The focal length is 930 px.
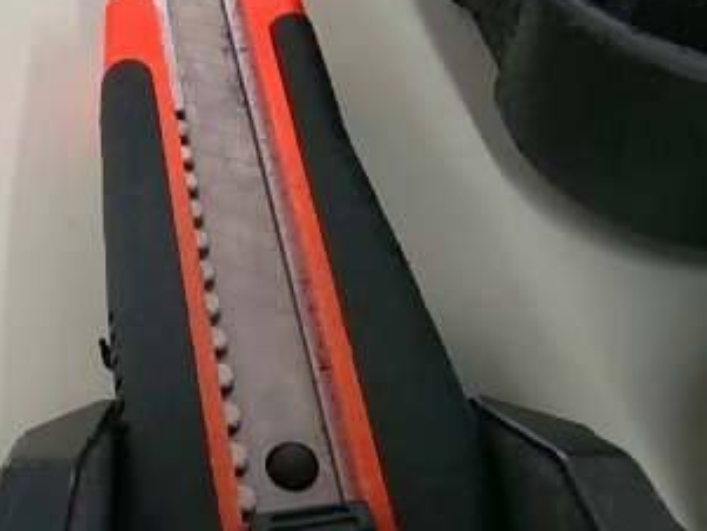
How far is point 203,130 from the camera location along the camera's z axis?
124 millimetres

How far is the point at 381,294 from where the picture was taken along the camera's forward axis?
10.1cm

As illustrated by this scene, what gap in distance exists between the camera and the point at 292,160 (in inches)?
4.48

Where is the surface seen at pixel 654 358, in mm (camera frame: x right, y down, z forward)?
(33, 11, 108)

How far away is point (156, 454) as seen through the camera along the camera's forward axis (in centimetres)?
8.7

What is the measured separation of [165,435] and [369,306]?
0.026 metres

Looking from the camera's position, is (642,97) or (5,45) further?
(5,45)

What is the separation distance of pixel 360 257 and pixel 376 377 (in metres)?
0.016

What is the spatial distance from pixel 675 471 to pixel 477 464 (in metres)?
0.023

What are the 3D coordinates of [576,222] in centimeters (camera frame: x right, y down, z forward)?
(2.7, -0.5, 12.1)

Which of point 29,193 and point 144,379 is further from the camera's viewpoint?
point 29,193

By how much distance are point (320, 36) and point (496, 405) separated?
2.58 inches

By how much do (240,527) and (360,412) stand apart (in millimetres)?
17

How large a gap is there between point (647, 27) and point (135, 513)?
0.260 ft

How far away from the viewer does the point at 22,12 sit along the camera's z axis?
0.141 metres

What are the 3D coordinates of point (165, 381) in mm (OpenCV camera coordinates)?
(-19, 12, 93)

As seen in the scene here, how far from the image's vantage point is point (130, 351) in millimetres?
96

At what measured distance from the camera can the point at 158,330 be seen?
98 mm

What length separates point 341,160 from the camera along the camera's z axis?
0.114 m

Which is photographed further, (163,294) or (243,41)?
(243,41)

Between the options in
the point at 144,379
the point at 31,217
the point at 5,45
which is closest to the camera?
the point at 144,379

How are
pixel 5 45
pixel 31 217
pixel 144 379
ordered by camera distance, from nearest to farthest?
pixel 144 379 < pixel 31 217 < pixel 5 45

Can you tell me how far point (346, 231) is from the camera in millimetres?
107
